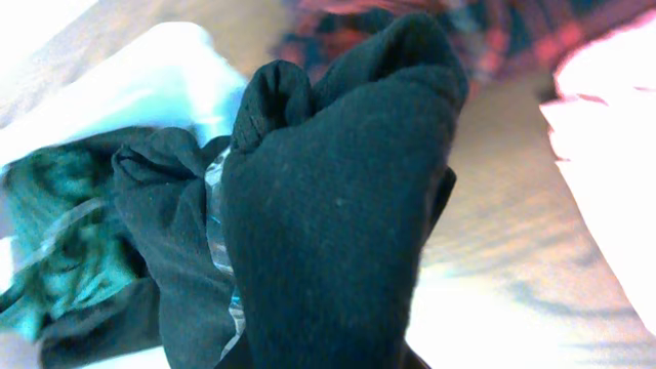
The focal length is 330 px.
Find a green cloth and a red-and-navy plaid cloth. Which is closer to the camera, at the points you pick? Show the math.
Green cloth: at (57, 179), depth ≈ 34.0 cm
Red-and-navy plaid cloth: at (514, 36), depth ≈ 25.1 cm
Depths: 25.1 < 34.0
Closer to the camera: red-and-navy plaid cloth
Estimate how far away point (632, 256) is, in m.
0.232
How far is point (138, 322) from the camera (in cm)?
35.3
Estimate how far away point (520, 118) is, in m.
0.274
